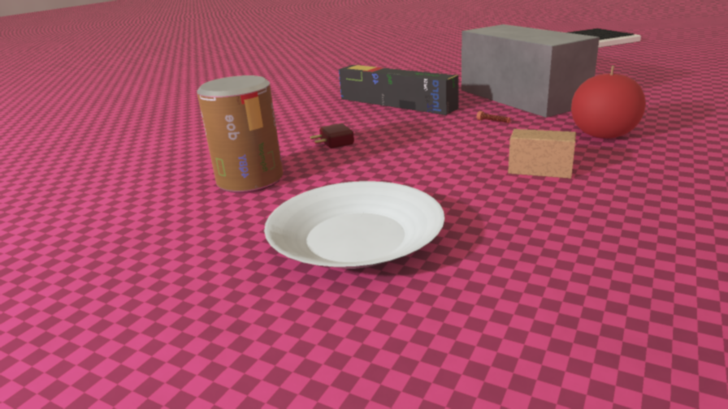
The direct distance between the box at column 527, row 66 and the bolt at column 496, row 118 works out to 0.089 meters.
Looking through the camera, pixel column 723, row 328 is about 0.326 meters away.
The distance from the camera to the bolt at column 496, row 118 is 0.706 meters.
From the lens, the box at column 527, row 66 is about 0.723 meters away.
